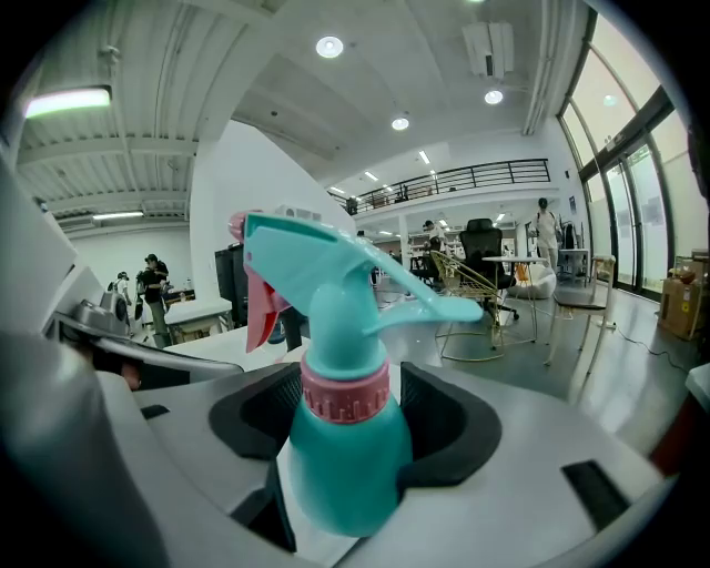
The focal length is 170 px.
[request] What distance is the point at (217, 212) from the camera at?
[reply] 6.1 ft
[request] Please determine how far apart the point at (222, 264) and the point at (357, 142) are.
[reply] 19.7 ft
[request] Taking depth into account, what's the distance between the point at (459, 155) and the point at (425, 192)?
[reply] 5.4 ft
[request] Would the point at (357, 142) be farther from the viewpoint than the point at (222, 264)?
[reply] yes
